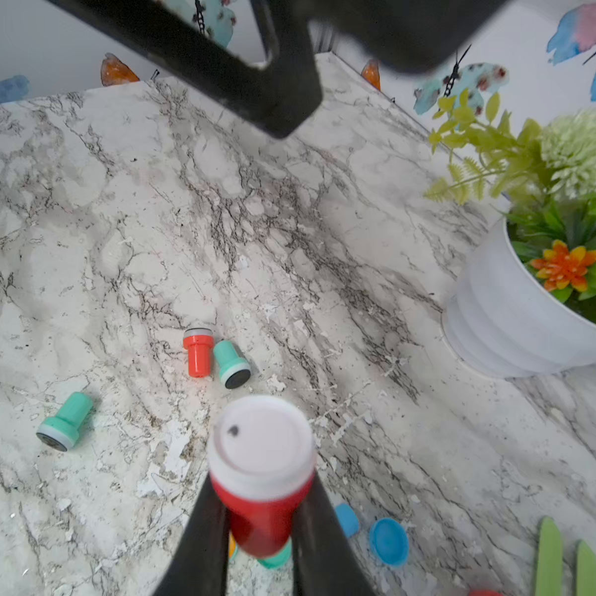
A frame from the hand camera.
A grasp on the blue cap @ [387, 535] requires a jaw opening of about 2.7 centimeters.
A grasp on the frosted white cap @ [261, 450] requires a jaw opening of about 2.5 centimeters.
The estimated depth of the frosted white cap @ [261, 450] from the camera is 7.5 centimeters.
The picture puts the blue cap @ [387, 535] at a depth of 23.8 centimeters.
